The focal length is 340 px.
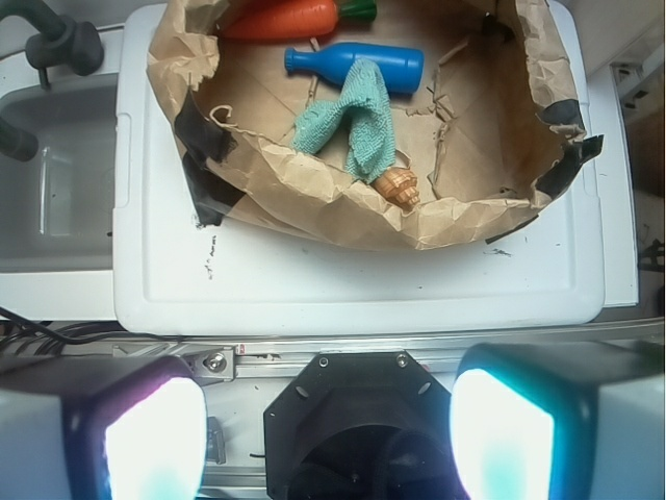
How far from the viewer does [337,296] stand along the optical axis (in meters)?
0.294

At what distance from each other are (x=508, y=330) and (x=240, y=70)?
12.76 inches

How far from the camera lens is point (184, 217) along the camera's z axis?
30.0 centimetres

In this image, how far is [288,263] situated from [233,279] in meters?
0.050

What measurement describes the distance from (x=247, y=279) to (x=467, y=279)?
0.625 ft

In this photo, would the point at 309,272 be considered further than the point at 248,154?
Yes

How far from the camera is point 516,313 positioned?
29.1cm

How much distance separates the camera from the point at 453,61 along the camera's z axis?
0.293 meters

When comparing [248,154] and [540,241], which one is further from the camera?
[540,241]

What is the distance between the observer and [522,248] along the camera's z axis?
0.296 m

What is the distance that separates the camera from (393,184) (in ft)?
0.876

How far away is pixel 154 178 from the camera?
0.992 ft

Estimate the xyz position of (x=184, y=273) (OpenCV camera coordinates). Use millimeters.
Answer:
(-115, 16, 298)

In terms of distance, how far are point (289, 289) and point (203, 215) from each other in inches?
3.84

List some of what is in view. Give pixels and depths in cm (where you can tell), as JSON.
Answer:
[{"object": "bottle", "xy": [401, 70], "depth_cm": 27.4}, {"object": "shell", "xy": [398, 188], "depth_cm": 26.7}, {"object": "cloth", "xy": [354, 121]}]

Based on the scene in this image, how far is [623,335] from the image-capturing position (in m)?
0.290

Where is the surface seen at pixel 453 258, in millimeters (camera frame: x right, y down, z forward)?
(118, 3, 295)
